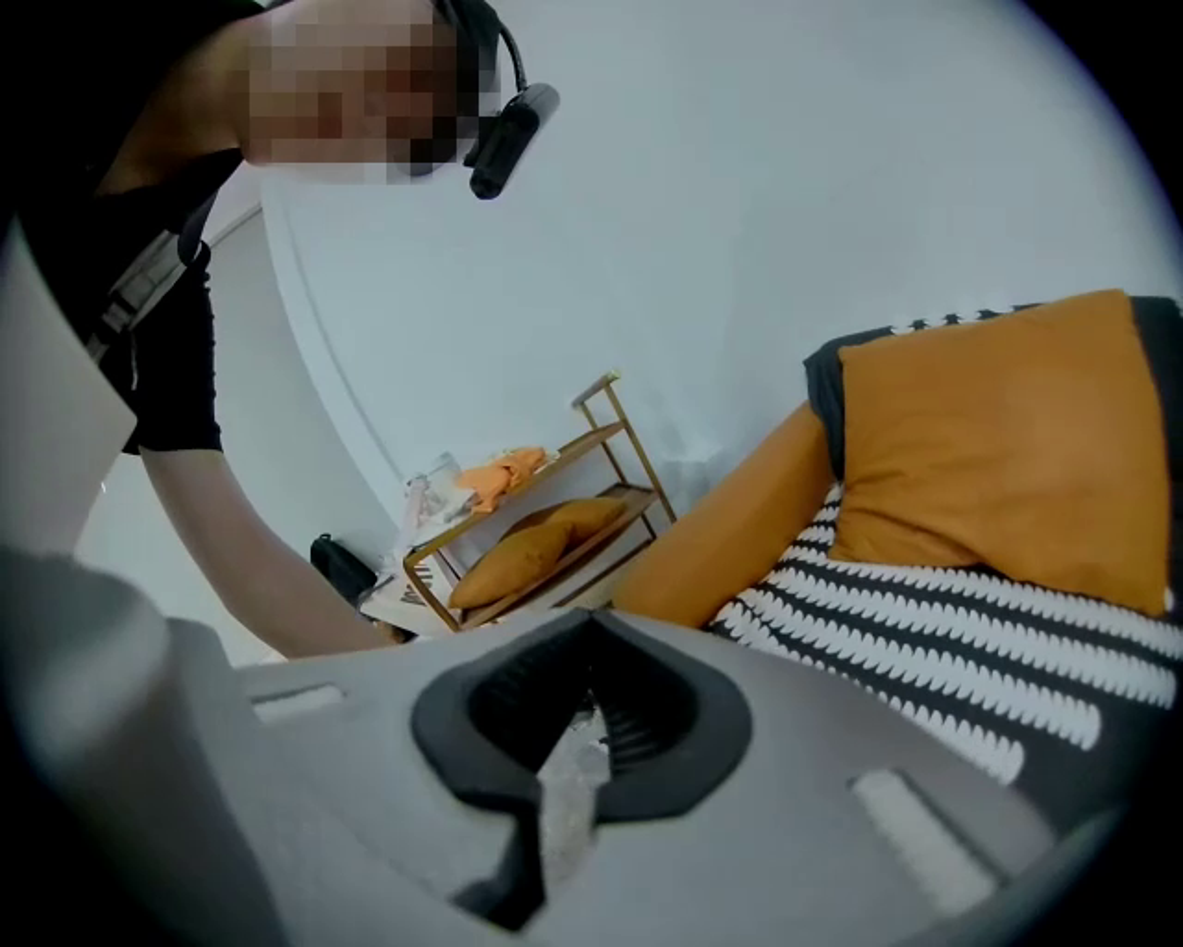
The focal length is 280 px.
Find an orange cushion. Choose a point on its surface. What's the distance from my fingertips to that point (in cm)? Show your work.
Where the fingertips would meet: at (574, 598), depth ≈ 10.7 cm
Orange cushion: at (524, 557), depth ≈ 62.4 cm
Forward = object depth − fingertip depth = 62.4 − 10.7 = 51.7 cm
Right of the fingertips ≈ -15.2 cm
Down from the fingertips ≈ 15.7 cm
Total distance = √(forward² + right² + down²) = √(51.7² + (-15.2)² + 15.7²) = 56.1 cm
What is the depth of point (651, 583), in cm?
36.0
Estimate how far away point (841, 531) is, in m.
0.355
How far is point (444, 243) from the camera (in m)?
0.813
